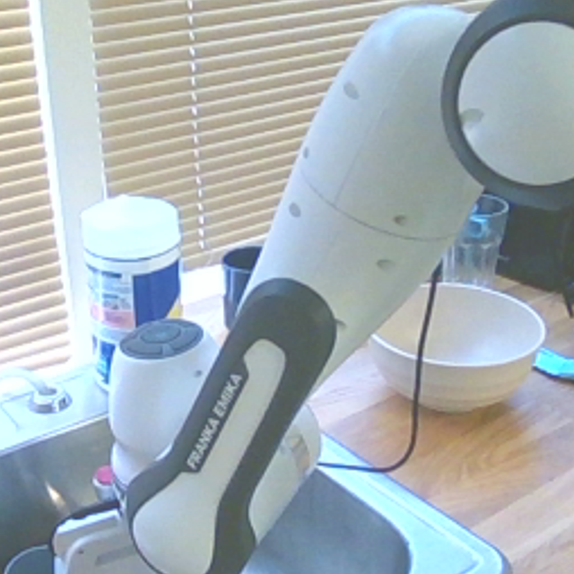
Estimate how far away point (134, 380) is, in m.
0.70
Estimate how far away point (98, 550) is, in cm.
77.0
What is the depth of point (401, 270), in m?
0.53
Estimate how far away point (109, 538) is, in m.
0.77
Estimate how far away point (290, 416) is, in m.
0.56
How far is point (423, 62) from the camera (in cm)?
47.3
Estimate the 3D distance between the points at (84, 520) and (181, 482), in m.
0.20
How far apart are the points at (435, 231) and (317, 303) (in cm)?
8.0
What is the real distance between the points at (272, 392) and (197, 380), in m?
0.15
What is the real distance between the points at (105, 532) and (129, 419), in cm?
12.3
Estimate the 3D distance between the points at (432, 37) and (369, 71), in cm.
3.7
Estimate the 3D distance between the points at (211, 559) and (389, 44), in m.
0.35
